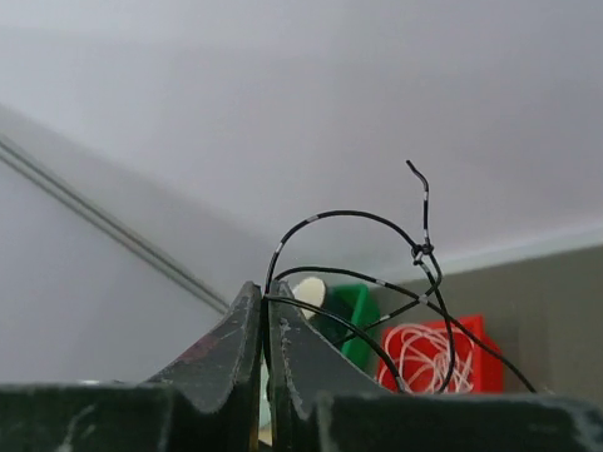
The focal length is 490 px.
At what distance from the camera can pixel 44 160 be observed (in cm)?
92.3

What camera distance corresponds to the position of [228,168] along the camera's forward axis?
0.79 metres

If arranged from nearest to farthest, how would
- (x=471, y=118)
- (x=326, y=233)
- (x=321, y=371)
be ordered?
1. (x=321, y=371)
2. (x=471, y=118)
3. (x=326, y=233)

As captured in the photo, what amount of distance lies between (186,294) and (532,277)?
0.73 m

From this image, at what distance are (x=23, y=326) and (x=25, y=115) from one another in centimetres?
37.4

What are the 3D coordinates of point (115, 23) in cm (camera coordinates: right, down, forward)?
(-24.2, -26.4, 62.3)

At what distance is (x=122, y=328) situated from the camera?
39.03 inches

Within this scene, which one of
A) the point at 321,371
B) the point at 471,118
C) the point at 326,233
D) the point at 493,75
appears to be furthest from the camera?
the point at 326,233

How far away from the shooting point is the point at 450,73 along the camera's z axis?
556 mm

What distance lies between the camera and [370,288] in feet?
2.93

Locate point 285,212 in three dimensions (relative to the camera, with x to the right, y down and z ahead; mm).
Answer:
(-29, -24, 843)

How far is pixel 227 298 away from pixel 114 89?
591 millimetres

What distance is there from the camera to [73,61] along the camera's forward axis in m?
0.70

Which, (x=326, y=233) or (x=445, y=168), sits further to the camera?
(x=326, y=233)

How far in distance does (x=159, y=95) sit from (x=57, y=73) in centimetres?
17.2

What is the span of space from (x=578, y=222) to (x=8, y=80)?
886 millimetres

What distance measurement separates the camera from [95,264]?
0.98 metres

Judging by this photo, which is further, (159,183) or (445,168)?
(159,183)

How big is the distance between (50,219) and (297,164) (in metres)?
0.52

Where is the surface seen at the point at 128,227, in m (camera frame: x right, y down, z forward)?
(-0.368, 0.002, 1.027)

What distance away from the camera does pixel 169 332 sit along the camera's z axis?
1.07 metres

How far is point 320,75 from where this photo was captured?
0.60 meters
